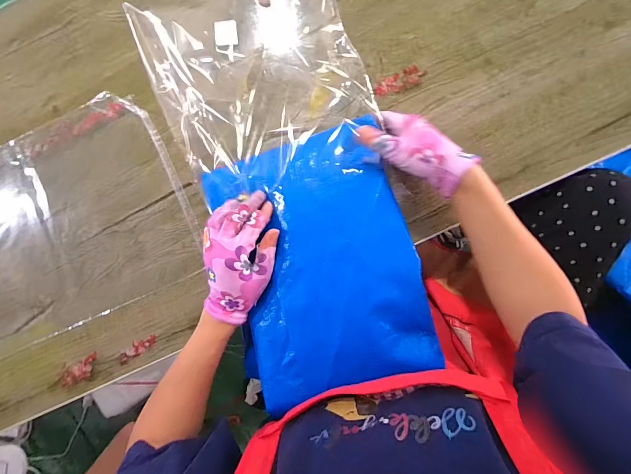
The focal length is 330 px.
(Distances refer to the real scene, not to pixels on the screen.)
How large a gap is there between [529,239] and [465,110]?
0.20 meters

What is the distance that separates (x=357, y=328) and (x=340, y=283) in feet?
0.17

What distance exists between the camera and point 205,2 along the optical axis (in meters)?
0.47

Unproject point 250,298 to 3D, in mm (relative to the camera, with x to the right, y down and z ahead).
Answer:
(-77, 73, 387)

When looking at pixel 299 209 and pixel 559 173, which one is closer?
pixel 299 209

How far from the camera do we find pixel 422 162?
1.161ft

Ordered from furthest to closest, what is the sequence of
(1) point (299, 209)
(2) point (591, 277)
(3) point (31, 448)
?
1. (3) point (31, 448)
2. (2) point (591, 277)
3. (1) point (299, 209)

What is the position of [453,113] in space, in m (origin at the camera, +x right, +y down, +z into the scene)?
(0.191, -0.171, 0.451)

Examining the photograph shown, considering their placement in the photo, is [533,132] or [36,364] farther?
[36,364]

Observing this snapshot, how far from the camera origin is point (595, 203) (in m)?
0.41

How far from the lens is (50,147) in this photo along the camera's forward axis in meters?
0.50

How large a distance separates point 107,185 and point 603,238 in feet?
2.25

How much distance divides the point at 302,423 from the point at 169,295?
282 mm

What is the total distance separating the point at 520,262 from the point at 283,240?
0.863ft

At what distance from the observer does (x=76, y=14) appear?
0.49 m

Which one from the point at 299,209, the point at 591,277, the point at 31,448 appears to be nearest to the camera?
the point at 299,209

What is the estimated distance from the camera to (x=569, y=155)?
0.44 m

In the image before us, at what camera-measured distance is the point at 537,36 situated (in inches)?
17.32

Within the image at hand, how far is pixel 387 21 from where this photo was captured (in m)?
0.46

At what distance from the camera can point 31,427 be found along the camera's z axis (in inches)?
39.68

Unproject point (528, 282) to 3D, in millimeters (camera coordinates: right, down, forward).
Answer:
(230, 49, 351)

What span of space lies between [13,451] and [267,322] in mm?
546
